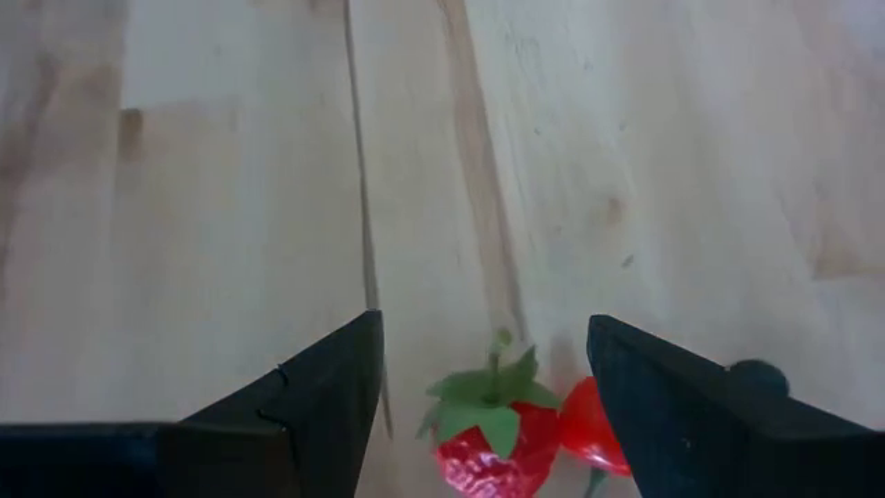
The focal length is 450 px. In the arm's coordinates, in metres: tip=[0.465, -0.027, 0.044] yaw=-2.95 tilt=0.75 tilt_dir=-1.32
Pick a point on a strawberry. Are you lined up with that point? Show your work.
Strawberry: at (487, 429)
Spot straight below the gripper: (486, 348)
Offset right in the picture ~ -0.001 m
Offset up in the picture ~ -0.022 m
Picture right, in the arm's axes = (cos(yaw), sin(yaw)) = (cos(-2.95), sin(-2.95)) = (-0.982, -0.190)
Picture up, in the arm's axes = (-sin(yaw), cos(yaw)) = (0.190, -0.982)
Move = offset right * picture right + offset up * picture up = -0.001 * (-0.982, -0.190) + (-0.022) * (0.190, -0.982) = (-0.003, 0.022) m
Target = tip + move = (0.465, -0.027) + (-0.003, 0.022) = (0.462, -0.005) m
Distance to move = sqrt((-0.003)**2 + 0.022**2) = 0.022 m
Lined up (within 0.02 m)? 0.022 >= 0.02, so no
